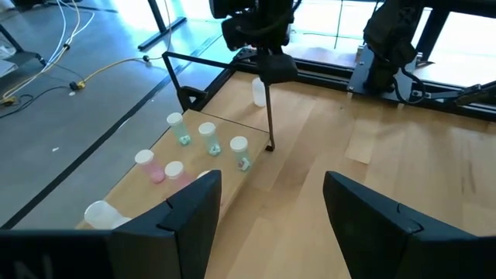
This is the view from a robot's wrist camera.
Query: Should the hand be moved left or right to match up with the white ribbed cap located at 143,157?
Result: I'd say left.
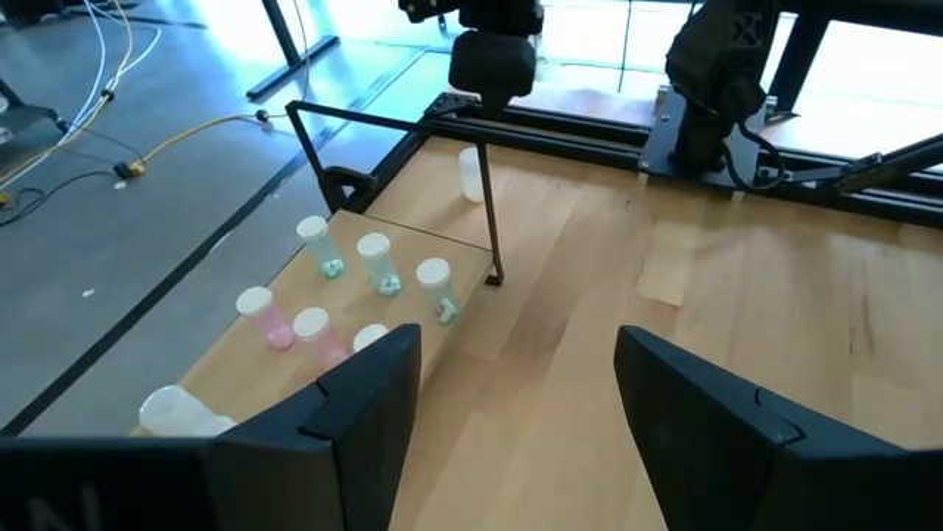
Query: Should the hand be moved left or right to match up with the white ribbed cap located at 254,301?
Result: I'd say left.
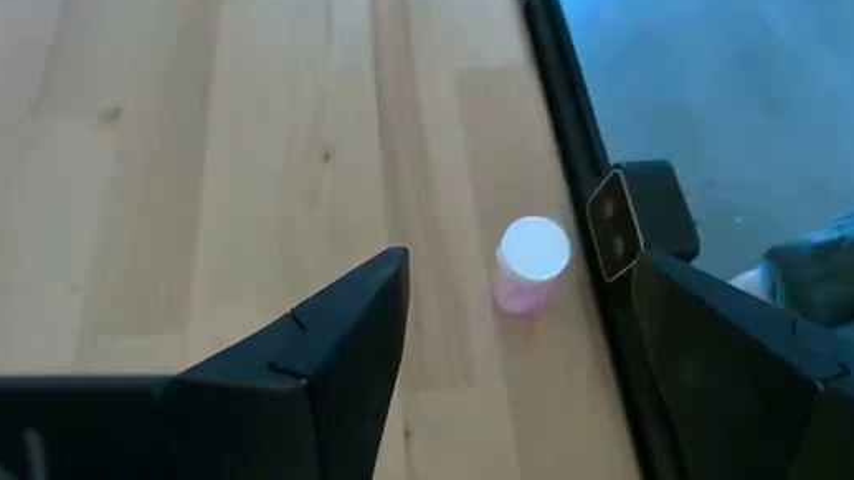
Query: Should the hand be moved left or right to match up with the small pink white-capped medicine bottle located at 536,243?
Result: I'd say right.
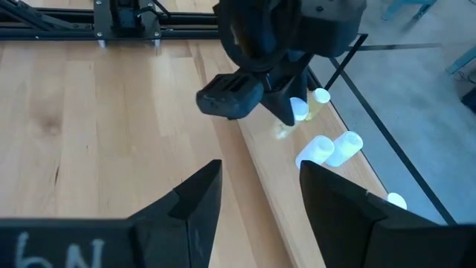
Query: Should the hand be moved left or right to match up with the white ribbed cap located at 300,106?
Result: I'd say right.
